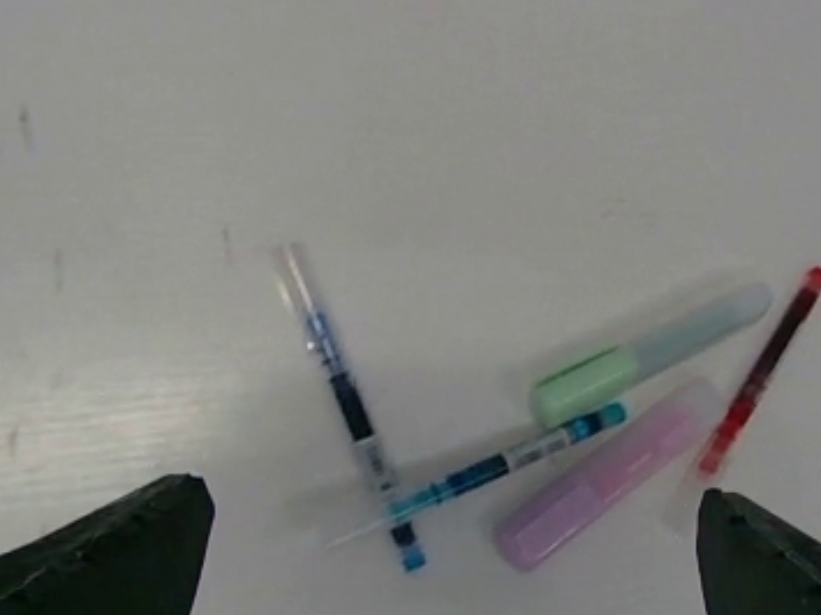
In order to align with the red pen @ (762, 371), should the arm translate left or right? right
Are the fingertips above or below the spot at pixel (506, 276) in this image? below
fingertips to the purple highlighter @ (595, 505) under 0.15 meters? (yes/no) no
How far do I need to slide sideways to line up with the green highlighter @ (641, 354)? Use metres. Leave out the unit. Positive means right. +0.073
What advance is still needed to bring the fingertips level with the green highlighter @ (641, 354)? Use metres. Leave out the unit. 0.186
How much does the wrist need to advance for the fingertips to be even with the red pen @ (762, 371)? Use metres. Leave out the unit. 0.193
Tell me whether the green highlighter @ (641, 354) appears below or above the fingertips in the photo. above
